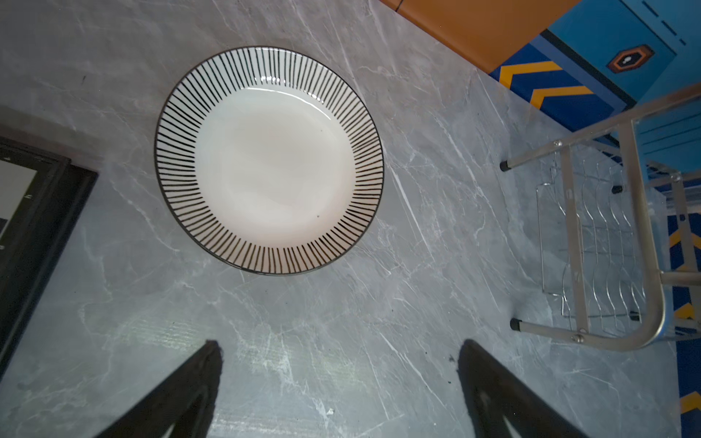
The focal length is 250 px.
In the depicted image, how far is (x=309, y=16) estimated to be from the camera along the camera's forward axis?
323mm

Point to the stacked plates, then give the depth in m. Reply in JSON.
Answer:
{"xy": [269, 159], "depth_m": 0.269}

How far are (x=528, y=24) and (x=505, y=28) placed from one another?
0.095ft

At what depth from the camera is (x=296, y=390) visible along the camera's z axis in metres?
0.25

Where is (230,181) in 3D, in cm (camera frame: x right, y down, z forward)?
(-11.3, -3.1, 24.8)

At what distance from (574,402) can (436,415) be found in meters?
0.26

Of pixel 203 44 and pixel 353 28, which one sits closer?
pixel 203 44

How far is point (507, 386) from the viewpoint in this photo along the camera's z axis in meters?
0.07

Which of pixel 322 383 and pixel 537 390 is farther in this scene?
pixel 537 390

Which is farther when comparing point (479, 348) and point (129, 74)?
point (129, 74)

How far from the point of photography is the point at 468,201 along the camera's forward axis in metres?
0.37

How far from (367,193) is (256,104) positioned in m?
0.14

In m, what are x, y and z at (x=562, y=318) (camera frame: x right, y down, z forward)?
(0.356, 0.158, 0.397)

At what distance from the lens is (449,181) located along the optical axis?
36.0 cm

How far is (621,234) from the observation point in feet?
1.60

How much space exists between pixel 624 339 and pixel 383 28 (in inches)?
17.82

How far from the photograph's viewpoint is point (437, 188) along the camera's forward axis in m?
0.35

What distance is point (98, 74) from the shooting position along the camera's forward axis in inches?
9.22
